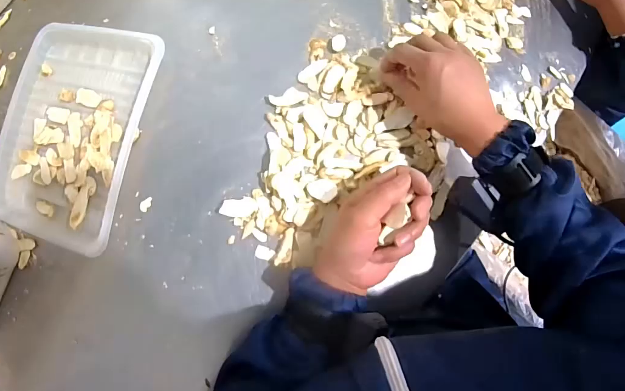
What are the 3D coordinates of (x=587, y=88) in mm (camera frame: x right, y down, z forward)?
(539, -213, 569)

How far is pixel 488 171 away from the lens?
33.1 cm

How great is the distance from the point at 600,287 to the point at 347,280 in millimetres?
238

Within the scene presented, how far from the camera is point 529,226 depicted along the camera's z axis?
0.313 metres

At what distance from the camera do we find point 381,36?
435 mm

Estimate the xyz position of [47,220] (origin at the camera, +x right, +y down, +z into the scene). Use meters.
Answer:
(-0.326, 0.029, 0.376)

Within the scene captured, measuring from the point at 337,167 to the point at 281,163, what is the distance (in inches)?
2.42

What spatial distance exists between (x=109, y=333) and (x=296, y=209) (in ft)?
0.893

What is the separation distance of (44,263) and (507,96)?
641 millimetres

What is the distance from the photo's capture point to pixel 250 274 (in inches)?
15.80

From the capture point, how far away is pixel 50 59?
38.9cm

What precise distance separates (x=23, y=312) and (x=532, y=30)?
82.3cm

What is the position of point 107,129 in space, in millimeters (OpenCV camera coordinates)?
(-235, -76, 378)

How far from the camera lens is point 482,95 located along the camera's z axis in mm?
336

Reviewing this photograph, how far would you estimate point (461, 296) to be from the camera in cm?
39.9

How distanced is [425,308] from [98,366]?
15.94 inches

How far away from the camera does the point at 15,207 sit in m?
0.371

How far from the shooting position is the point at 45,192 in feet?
1.242
